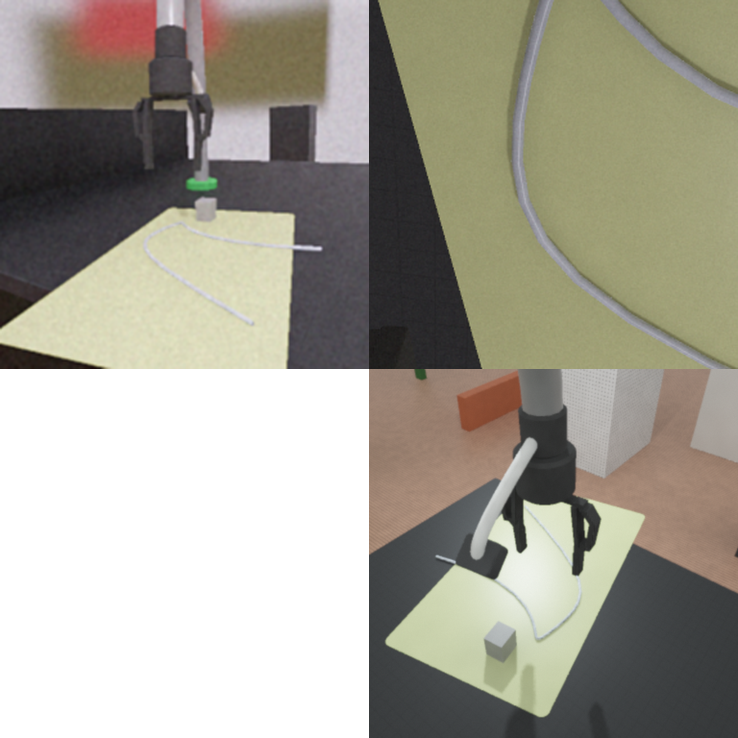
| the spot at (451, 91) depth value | 246 mm |
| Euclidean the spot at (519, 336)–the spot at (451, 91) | 130 mm |
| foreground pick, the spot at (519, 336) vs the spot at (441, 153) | The spot at (441, 153) |
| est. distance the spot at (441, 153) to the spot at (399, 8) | 57 mm |
